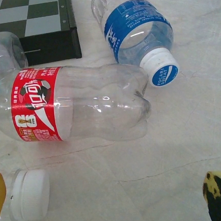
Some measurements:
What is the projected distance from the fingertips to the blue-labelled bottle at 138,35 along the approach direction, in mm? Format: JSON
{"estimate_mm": 128}
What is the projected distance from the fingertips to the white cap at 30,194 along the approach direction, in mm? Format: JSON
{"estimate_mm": 19}
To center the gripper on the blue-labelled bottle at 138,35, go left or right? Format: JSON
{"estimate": "right"}
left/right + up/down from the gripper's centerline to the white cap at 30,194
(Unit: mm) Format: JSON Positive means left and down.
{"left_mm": 45, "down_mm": 30}
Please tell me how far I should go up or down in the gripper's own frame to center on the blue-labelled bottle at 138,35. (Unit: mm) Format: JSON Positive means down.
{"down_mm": -50}
